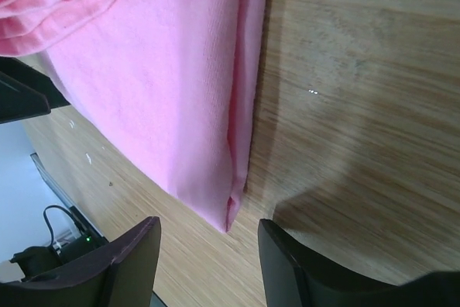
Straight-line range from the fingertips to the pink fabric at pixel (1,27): 14 centimetres.
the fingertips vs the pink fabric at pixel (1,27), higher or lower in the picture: Lower.
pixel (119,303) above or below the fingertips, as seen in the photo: Below.
